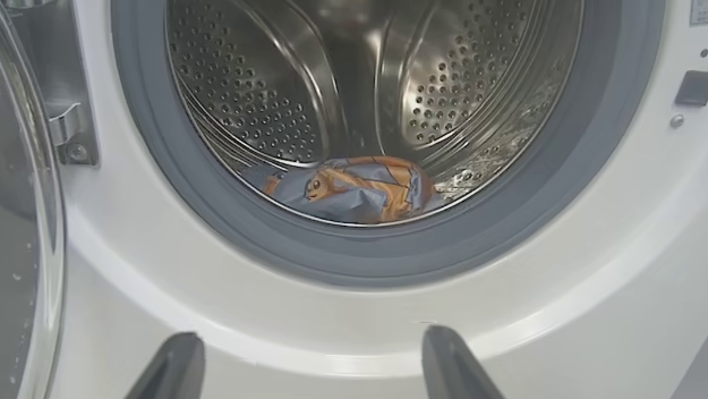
camera to the surface at (194, 297) distance pls -> 0.406 meters or so.
camera to the surface at (75, 356) distance pls -> 0.390 meters or so.
camera to the surface at (344, 201) distance pls -> 0.492 meters or so.
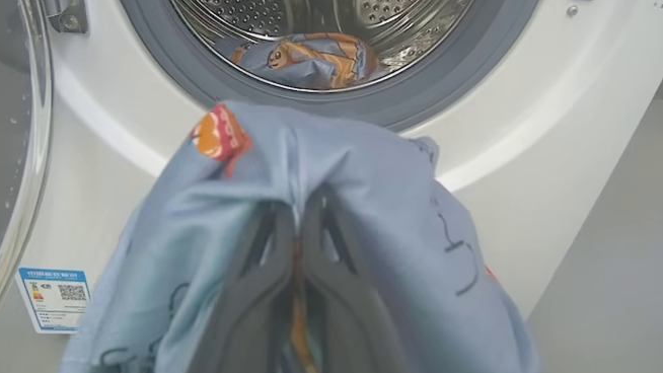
camera to the surface at (616, 273) distance pls -> 0.805 meters or so.
camera to the surface at (612, 81) distance pls -> 0.419 meters or so.
camera to the surface at (189, 64) distance pls -> 0.390 meters or so.
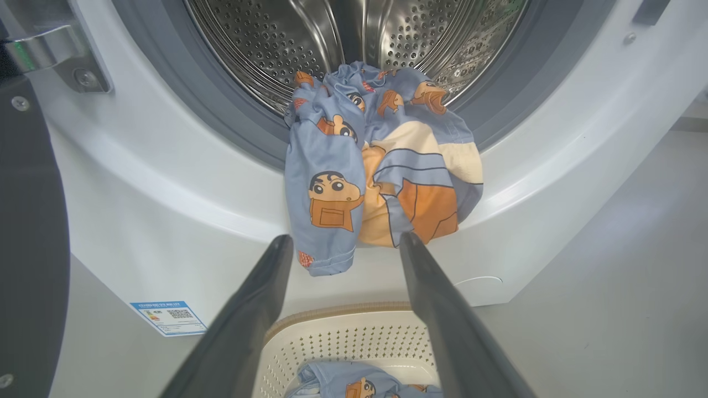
camera to the surface at (210, 179) distance pls -> 0.231 meters or so.
camera to the surface at (625, 285) distance pls -> 0.537 meters or so.
camera to the surface at (615, 143) distance pls -> 0.237 meters or so.
